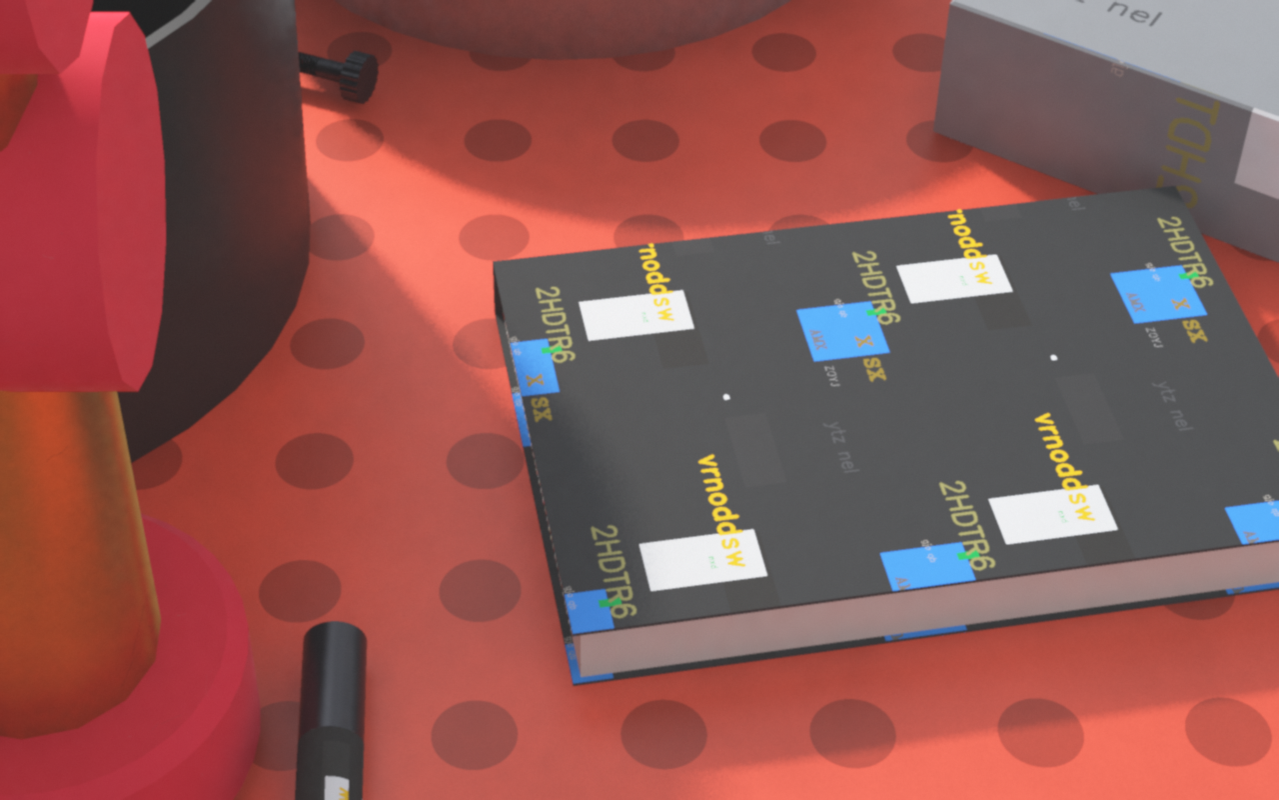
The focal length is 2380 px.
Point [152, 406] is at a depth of 575 millimeters.
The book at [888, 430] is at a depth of 568 millimeters.
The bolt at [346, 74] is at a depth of 674 millimeters.
